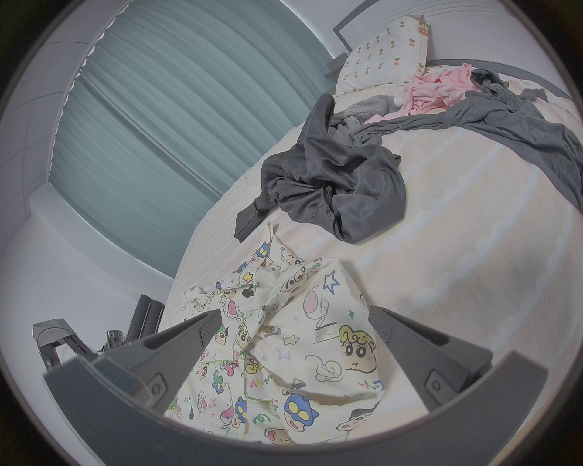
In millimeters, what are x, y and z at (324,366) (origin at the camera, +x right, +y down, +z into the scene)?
(33, 130, 124)

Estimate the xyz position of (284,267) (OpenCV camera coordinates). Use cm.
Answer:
(-1.0, 5.8, 26.6)

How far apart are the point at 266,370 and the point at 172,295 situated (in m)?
0.861

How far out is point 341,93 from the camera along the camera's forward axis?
2.572ft

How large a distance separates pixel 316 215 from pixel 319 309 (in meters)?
0.141

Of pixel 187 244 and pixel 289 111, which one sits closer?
pixel 289 111

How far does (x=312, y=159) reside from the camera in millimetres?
233

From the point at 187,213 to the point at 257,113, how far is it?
1.231 metres

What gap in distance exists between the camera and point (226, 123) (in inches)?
43.94

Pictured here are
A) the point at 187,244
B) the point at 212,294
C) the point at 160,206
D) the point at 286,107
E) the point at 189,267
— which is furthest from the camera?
the point at 187,244

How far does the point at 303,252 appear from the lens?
0.262 metres

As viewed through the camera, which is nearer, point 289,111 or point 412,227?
point 412,227

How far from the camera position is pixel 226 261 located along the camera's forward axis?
458mm

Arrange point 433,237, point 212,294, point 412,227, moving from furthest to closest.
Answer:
point 212,294 > point 412,227 > point 433,237

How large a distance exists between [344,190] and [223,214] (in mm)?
752

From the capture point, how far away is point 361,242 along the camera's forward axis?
202mm

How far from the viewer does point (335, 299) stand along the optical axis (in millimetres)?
160

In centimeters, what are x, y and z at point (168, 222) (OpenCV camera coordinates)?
(-141.5, -13.1, 153.6)

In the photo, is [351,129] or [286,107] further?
[286,107]

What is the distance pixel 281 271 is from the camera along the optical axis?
27.1 centimetres

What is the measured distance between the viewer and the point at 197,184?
1369mm

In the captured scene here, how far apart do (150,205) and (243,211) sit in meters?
1.691

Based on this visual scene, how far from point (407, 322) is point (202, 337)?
0.105 meters
